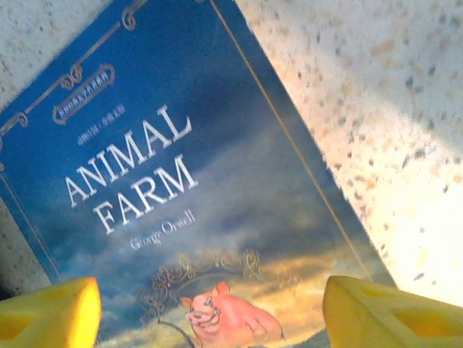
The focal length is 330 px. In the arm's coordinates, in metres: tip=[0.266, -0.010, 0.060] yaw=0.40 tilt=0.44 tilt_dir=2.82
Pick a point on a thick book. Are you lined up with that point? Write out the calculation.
Thick book: pixel (157, 169)
Going straight down, the gripper lands at: (243, 244)
Gap right in the image: about -0.036 m
Gap up in the image: about 0.028 m
Image right, in the arm's axes = (cos(yaw), sin(yaw)) = (cos(0.40), sin(0.40)) = (0.921, 0.389)
Image up, in the arm's axes = (-sin(yaw), cos(yaw)) = (-0.389, 0.921)
Move = gap right * image right + gap up * image up = -0.036 * (0.921, 0.389) + 0.028 * (-0.389, 0.921) = (-0.044, 0.012) m
Goal = tip + move = (0.266, -0.010) + (-0.044, 0.012) = (0.222, 0.002) m
Length of the move = sqrt((-0.044)^2 + 0.012^2) = 0.046 m
Lined up (within 0.02 m)? 0.046 >= 0.02, so no
